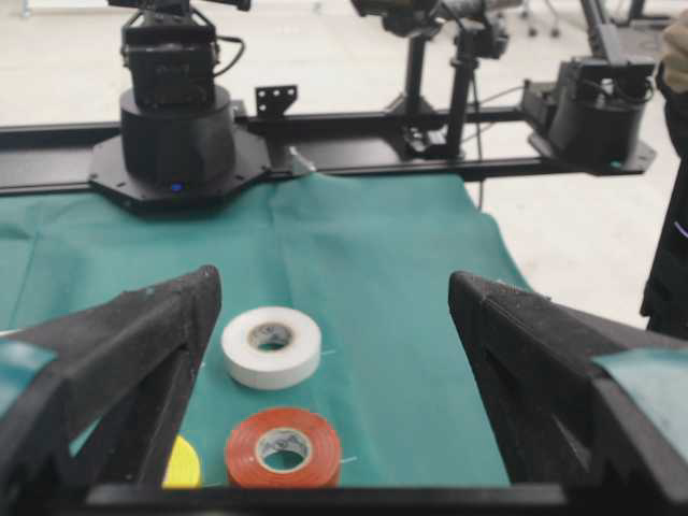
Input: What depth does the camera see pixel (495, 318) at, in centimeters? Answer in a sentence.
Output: The distance from the camera to pixel (495, 318) is 12.6 cm.
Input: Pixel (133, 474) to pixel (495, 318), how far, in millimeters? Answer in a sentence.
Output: The Euclidean distance from pixel (133, 474) to pixel (495, 318) measures 69 mm.
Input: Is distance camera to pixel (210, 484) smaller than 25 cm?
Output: No
